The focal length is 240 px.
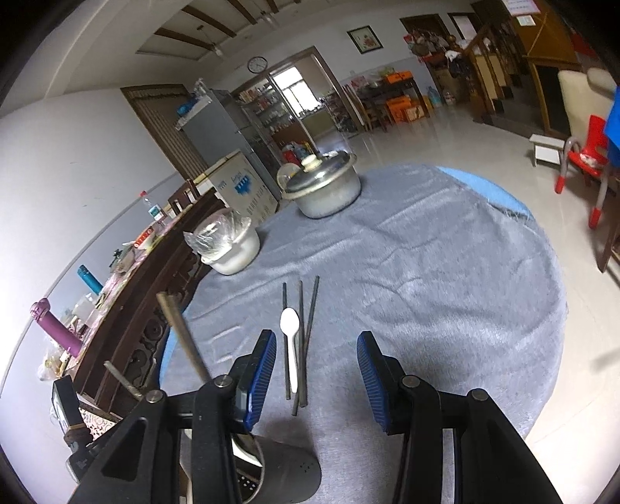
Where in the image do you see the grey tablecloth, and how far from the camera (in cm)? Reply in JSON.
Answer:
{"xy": [426, 271], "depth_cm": 31.5}

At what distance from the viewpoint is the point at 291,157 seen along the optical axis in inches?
153.24

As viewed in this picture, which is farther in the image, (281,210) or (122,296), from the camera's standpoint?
(281,210)

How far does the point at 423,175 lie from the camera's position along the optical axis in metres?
0.505

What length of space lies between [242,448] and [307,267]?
35.3 cm

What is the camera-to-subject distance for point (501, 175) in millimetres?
1206

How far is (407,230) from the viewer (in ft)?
1.307

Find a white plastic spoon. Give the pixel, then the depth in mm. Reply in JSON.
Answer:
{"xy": [290, 333], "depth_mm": 359}

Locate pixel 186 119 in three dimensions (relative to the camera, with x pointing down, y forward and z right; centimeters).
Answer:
(-199.3, 226.6, -165.4)

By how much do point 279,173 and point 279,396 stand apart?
260.6cm

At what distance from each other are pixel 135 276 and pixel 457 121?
3.647m

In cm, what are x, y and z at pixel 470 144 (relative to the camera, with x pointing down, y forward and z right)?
(-126.9, 171.1, 153.2)

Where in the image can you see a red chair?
(585, 154)

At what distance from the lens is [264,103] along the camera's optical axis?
3688 mm

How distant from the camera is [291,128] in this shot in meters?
3.987

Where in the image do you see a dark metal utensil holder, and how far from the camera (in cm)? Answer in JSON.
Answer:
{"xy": [287, 477], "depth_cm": 14.8}

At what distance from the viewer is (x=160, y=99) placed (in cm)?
207.4

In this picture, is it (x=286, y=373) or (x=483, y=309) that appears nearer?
(x=483, y=309)

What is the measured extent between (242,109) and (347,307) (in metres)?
3.808

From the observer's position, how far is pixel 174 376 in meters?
0.438

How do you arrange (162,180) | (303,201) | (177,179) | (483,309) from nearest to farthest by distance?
(483,309) → (303,201) → (162,180) → (177,179)
